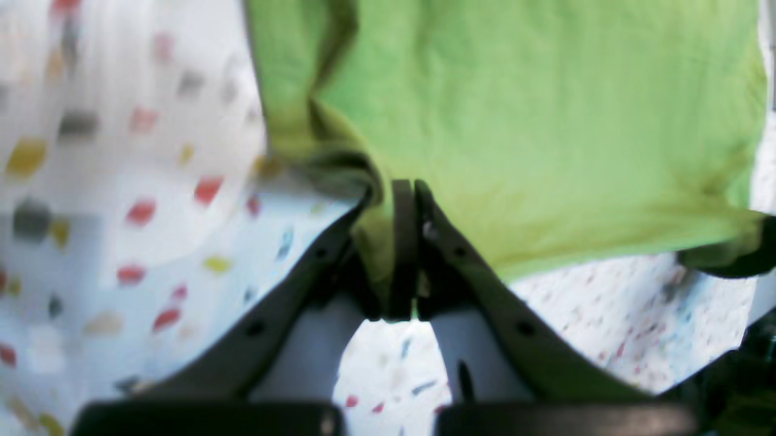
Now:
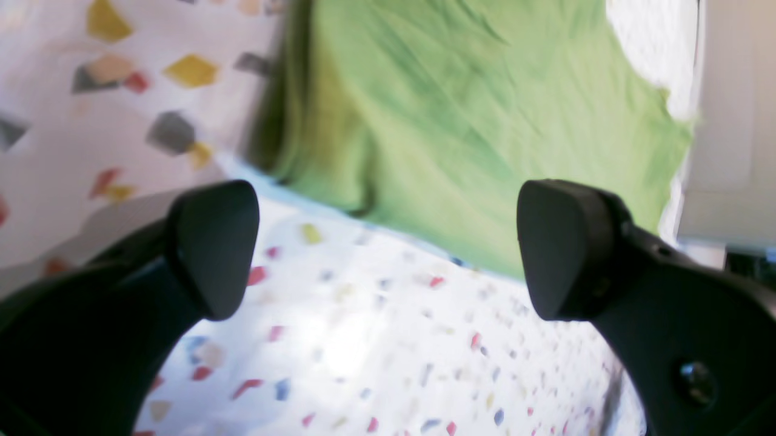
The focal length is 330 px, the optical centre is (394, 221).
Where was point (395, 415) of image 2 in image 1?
[370, 398]
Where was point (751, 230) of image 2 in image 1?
out of view
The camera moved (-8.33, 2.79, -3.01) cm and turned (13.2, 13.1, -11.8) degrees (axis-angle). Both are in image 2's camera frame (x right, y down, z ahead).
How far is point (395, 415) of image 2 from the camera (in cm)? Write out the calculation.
Same point in image 1: (370, 398)
Lens distortion: small
Corrected for the turn = (370, 398) rotated by (-13.2, -13.1, 11.8) degrees = (225, 508)
Shift in x = 225 − 395 = -170 px
Pixels from centre = 225 − 394 = -169 px
Depth = (focal length × move right − pixels from centre × move ahead) ÷ shift = (330 × (-8.33) − (-169) × (-3.01)) ÷ (-170) = (-2748.9 − 508.69) ÷ (-170) = -3257.59 ÷ (-170) = 19.2 cm
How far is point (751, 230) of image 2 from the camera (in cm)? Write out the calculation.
Same point in image 1: out of view, so can't triangulate
Estimated depth ≈ 59.0 cm
